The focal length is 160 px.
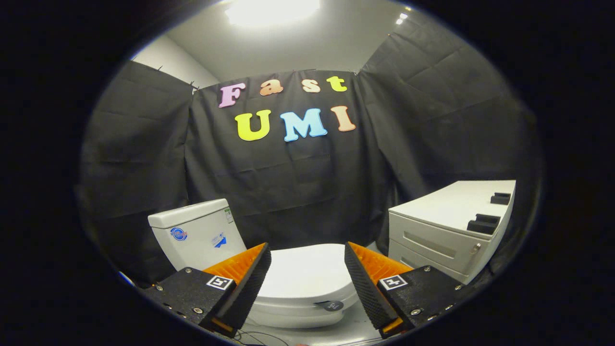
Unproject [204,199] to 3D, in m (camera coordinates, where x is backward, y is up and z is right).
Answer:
(-0.995, -0.217, -0.846)

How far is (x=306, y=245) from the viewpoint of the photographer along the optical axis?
1188 mm

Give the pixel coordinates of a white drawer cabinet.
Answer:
(447, 230)

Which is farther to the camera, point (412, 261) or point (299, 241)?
point (299, 241)

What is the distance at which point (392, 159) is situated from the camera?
982mm

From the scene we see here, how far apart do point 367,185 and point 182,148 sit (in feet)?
5.389

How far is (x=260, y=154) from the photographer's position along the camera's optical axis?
117.1 centimetres

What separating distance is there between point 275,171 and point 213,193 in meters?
0.556

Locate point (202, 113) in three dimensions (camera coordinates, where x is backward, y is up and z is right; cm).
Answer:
(-105.2, 65.7, -101.8)

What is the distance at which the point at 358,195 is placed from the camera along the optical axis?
1237mm

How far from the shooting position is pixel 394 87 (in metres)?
0.826

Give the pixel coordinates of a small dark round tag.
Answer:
(332,305)

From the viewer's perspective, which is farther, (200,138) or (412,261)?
(200,138)

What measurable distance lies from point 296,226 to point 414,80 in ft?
4.968

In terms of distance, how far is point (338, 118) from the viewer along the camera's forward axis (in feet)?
4.086

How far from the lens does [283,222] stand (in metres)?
1.174

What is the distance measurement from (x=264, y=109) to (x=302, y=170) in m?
0.716

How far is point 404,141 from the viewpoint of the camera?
874 millimetres

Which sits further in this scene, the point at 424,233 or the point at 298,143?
the point at 298,143
